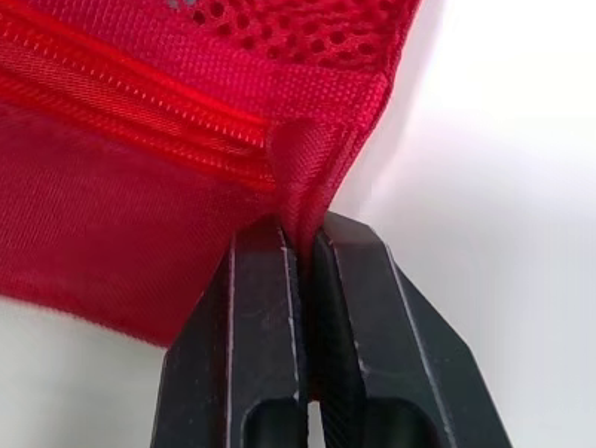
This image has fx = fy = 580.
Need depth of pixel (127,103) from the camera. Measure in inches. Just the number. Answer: 3.6
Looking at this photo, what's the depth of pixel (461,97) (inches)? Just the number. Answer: 4.7
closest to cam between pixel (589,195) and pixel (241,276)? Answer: pixel (241,276)
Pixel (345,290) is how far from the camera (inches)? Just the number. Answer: 2.8
